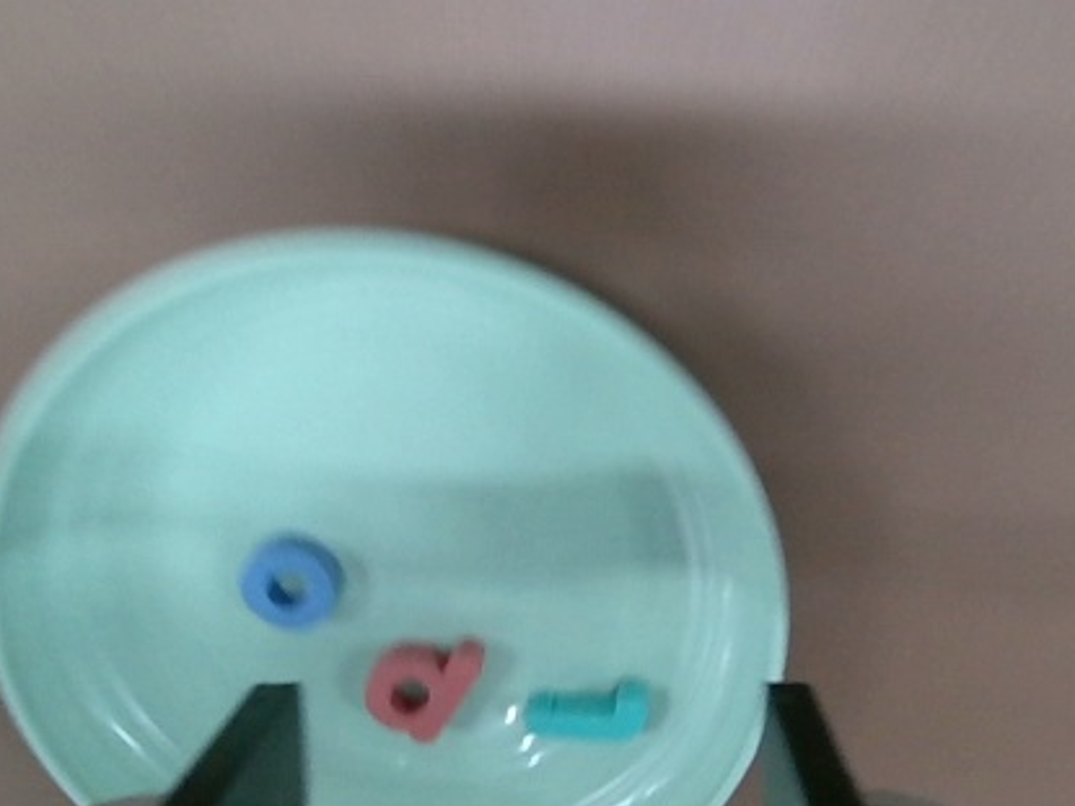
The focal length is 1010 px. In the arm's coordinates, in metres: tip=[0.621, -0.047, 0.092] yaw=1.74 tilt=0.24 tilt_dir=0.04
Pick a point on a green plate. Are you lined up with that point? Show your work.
Green plate: pixel (358, 384)
Going straight down, the gripper lands at: (566, 468)
Error right in the image ≈ -0.050 m
Error up in the image ≈ 0.023 m
Image right, in the arm's axes = (cos(yaw), sin(yaw)) = (cos(1.74), sin(1.74)) = (-0.168, 0.986)
Image up, in the arm's axes = (-sin(yaw), cos(yaw)) = (-0.986, -0.168)
Move = error right × image right + error up × image up = -0.050 × (-0.168, 0.986) + 0.023 × (-0.986, -0.168) = (-0.014, -0.053) m
Goal = tip + move = (0.621, -0.047) + (-0.014, -0.053) = (0.607, -0.100) m
Distance to move = √((-0.014)² + (-0.053)²) = 0.055 m
Lined up (within 0.02 m)? 0.055 ≥ 0.02, so no
